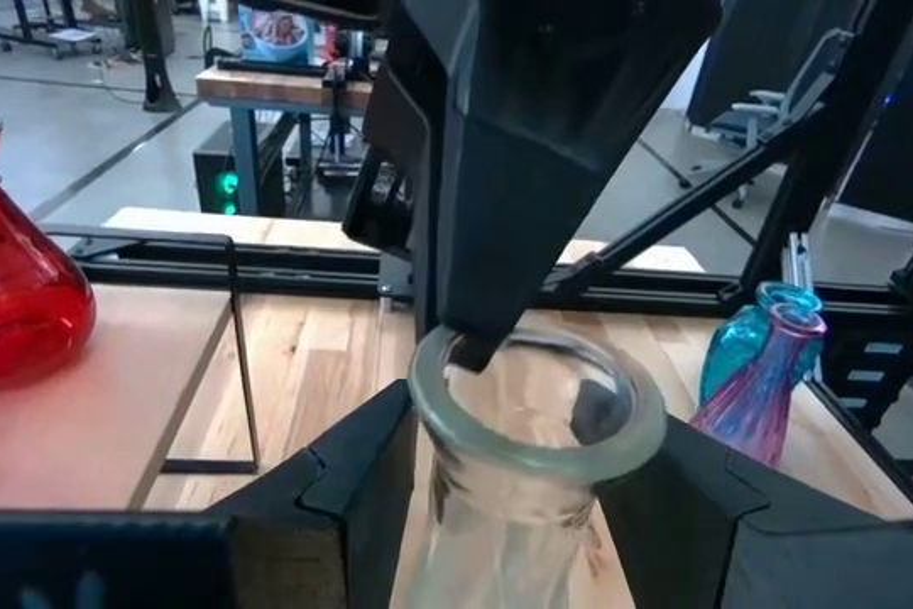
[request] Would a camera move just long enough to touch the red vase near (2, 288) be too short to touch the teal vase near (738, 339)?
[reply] yes
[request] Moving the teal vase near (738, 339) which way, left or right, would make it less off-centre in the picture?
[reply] left
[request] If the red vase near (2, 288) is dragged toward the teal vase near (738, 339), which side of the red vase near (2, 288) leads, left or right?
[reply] right
